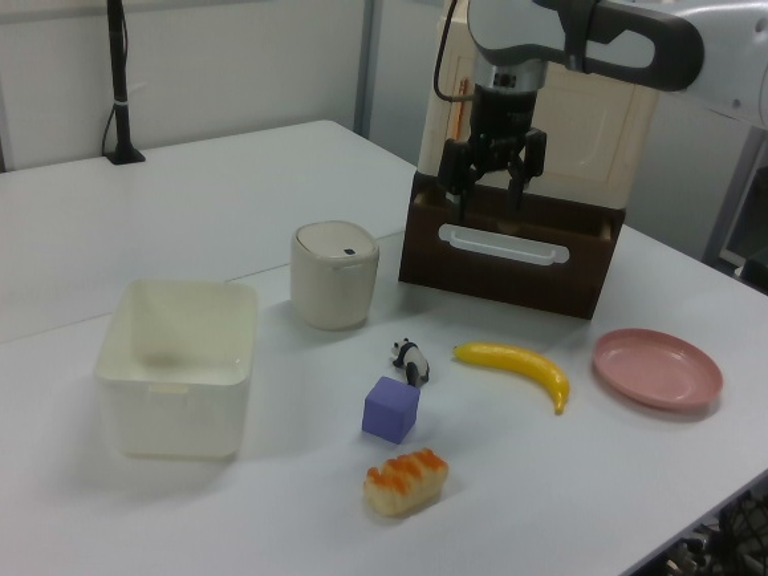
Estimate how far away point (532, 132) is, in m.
1.031
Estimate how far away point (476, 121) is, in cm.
97.5
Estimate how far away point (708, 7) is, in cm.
66.7
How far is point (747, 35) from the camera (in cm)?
64.6
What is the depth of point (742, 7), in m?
0.655
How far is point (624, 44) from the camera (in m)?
0.697
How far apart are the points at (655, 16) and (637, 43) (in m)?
0.024
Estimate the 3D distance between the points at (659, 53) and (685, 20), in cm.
3.1
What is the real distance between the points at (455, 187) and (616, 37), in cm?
32.2
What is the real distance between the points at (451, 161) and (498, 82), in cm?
10.6
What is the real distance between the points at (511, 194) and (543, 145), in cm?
7.7
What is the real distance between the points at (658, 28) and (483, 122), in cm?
31.0
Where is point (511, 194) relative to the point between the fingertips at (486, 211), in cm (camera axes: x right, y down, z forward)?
3.6, -2.5, 1.4
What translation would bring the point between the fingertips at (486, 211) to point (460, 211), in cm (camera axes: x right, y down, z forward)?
-3.8, 0.5, -3.6
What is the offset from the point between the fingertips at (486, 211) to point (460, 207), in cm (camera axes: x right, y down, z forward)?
-3.8, 0.0, -3.8
